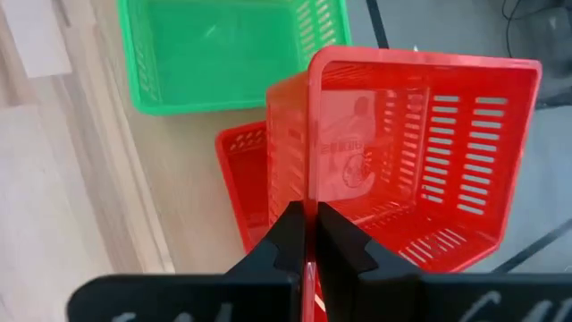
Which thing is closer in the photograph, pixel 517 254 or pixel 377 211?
pixel 377 211

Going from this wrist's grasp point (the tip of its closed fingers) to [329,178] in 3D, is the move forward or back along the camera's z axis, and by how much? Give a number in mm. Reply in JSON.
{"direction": "forward", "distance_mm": 88}

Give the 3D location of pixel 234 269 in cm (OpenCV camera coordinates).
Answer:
(-1.1, 2.2, 6.0)

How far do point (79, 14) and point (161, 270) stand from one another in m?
0.31

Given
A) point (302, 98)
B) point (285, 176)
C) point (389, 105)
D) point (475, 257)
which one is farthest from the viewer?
point (389, 105)

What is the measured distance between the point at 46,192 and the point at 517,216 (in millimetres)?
2425

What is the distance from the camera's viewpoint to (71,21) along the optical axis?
1.058ft

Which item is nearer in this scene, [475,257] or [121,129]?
[475,257]

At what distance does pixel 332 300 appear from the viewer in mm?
82

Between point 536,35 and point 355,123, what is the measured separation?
9.109ft

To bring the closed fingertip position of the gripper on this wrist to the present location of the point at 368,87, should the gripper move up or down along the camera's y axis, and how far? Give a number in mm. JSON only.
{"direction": "up", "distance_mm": 69}

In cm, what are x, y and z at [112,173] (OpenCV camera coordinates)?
(-19.8, 1.2, 33.0)

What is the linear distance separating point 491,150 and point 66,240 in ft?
1.30

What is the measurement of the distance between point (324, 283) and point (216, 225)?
11.95 inches

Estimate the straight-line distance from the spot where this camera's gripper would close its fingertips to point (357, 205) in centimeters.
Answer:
10.4

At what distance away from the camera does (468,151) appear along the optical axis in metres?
0.19

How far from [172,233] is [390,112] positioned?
11.09 inches

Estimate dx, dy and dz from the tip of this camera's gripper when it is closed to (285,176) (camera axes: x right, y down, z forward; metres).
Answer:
(-0.011, -0.013, 0.019)

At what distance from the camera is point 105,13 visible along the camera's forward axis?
336 mm

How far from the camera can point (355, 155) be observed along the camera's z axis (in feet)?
0.66

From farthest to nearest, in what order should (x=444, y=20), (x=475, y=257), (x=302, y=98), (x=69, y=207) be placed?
(x=444, y=20) → (x=69, y=207) → (x=475, y=257) → (x=302, y=98)

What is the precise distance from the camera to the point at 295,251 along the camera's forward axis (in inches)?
2.66

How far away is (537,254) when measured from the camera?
77.83 inches

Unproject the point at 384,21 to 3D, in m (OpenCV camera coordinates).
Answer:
(0.539, -0.772, 1.582)

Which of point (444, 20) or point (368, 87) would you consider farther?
point (444, 20)

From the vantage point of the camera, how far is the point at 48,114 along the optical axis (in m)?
0.31

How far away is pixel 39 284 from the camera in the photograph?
0.30 m
